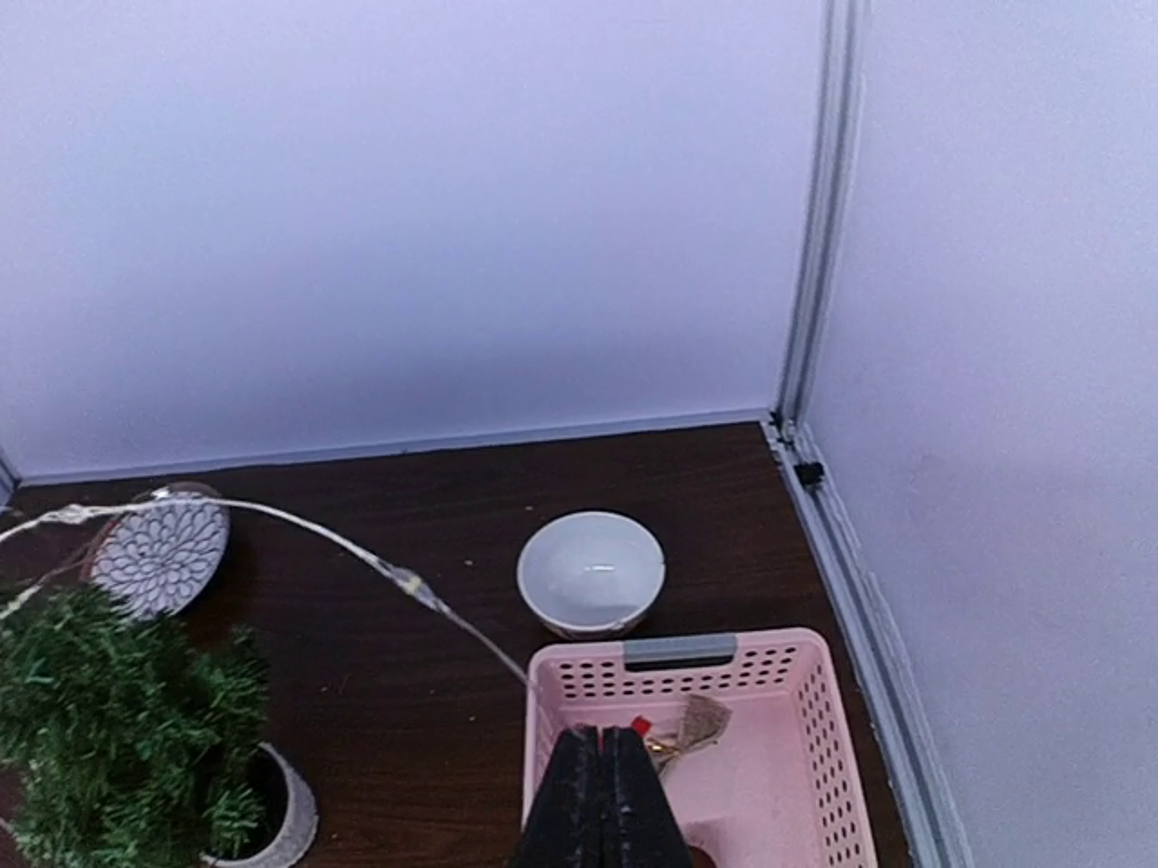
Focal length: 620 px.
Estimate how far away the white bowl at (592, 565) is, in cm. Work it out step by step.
Actual size: about 11.6 cm
Edge pixels: (518, 575), (663, 575)
Size in the image = 663 - 518 = 145 px
Distance from the camera = focal length * actual size / size in the image = 620 * 11.6 / 145 = 49.6 cm
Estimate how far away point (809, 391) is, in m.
0.683
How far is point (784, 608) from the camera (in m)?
0.511
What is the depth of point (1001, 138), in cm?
30.0
